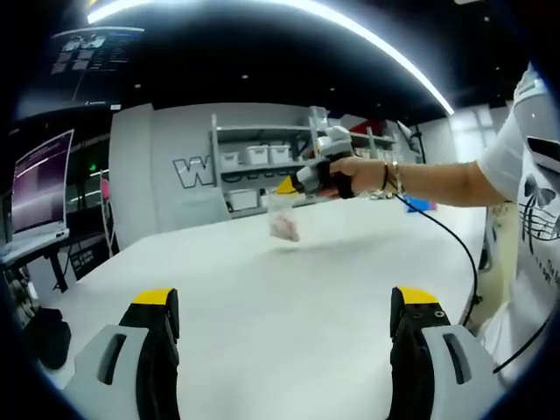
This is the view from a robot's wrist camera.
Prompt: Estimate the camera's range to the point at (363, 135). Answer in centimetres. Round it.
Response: 328 centimetres

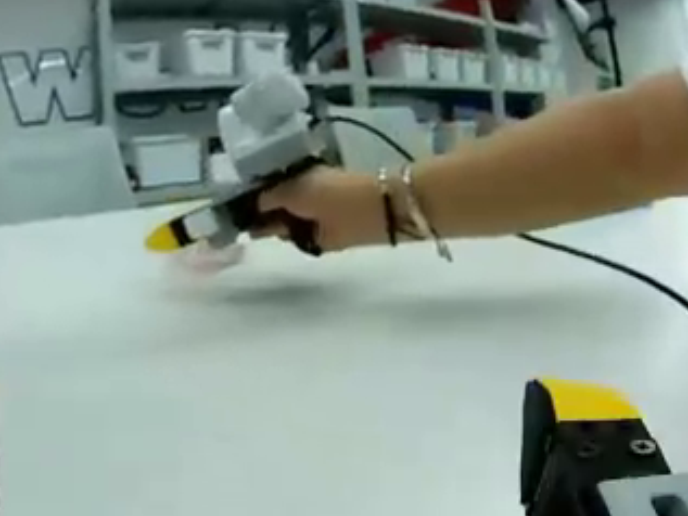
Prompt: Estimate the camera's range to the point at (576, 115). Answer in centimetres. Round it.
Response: 29 centimetres

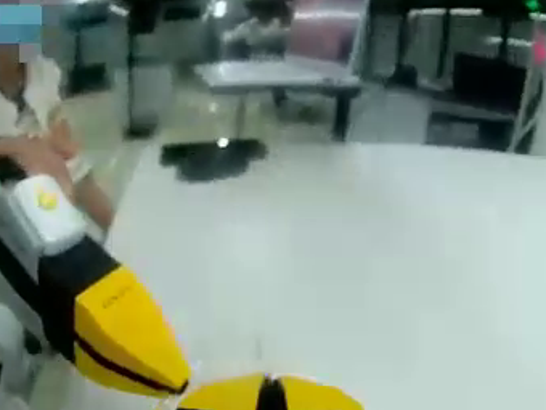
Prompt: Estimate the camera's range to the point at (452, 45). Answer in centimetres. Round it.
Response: 308 centimetres

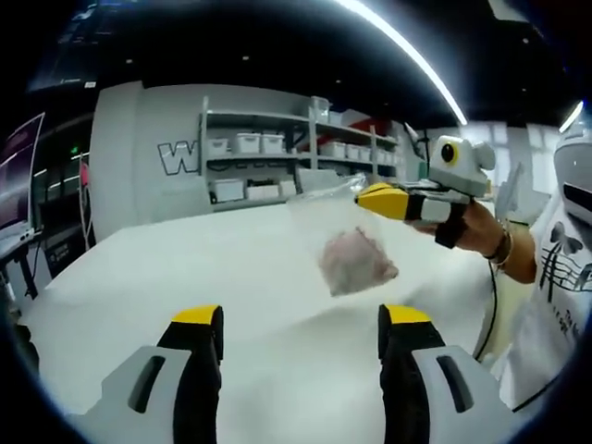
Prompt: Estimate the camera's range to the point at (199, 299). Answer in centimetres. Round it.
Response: 23 centimetres

